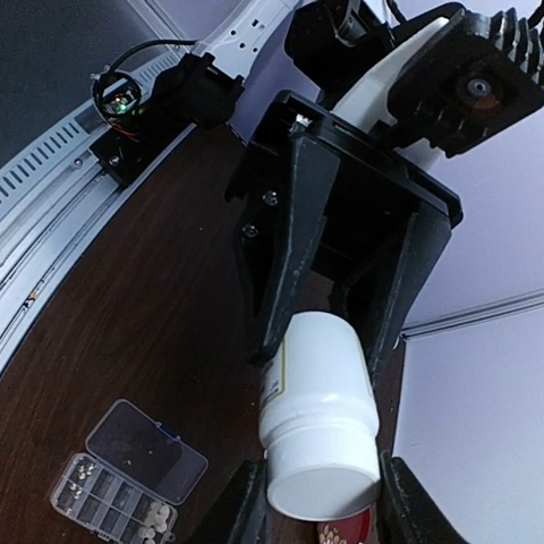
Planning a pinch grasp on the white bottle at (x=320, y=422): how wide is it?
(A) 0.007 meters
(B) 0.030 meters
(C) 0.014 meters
(B)
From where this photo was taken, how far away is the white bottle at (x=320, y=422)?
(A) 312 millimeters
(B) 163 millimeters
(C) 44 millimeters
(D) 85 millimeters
(D)
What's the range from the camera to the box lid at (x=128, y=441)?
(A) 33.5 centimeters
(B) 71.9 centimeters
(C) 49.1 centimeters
(A)
